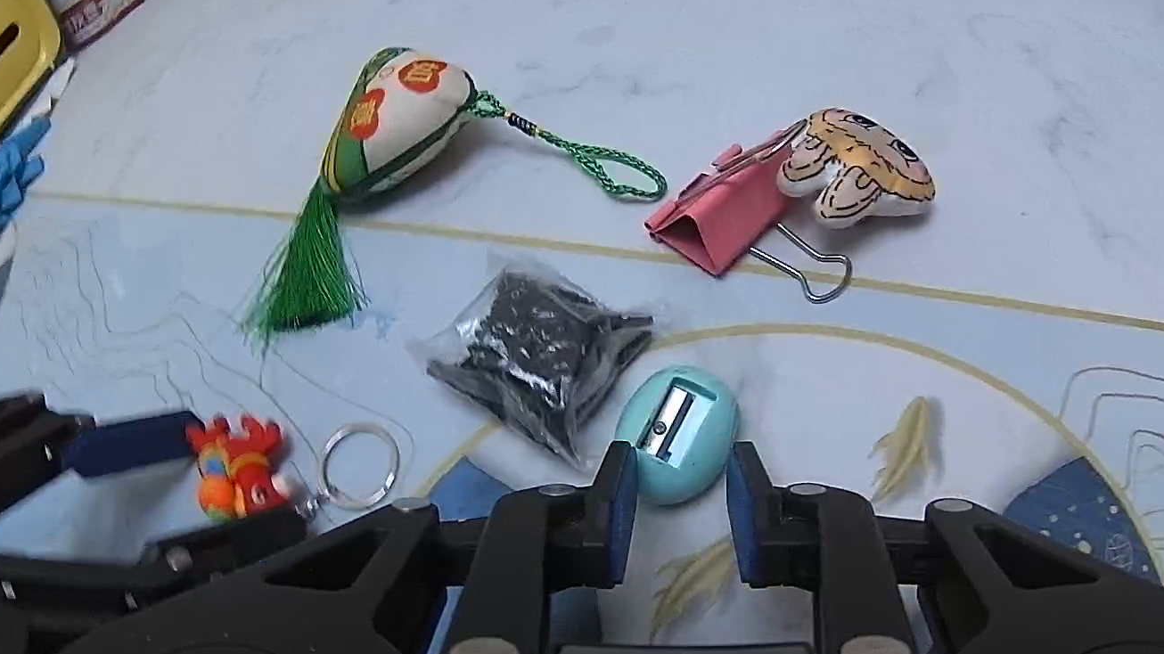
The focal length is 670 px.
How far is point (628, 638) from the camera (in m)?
0.160
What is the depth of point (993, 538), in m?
0.081
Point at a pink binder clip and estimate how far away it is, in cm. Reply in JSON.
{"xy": [714, 222], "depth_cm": 21.1}
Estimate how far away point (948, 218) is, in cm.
23.1
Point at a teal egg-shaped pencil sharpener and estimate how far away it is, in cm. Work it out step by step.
Position in the image: (679, 419)
Edge pixels: (657, 373), (705, 489)
Span in the image = sqrt((705 - 657)^2 + (489 - 373)^2) = 126 px
Actual span ≈ 3.5 cm
Depth = focal length * actual span / span in the image = 670 * 3.5 / 126 = 18.6 cm
